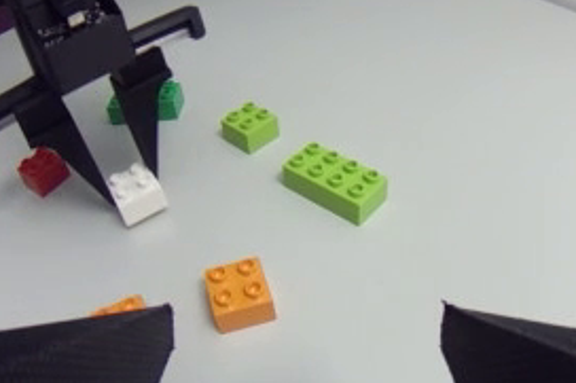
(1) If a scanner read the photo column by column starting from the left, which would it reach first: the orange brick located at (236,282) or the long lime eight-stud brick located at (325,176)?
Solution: The orange brick
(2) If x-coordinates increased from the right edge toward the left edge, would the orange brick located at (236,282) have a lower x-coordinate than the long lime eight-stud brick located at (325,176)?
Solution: No
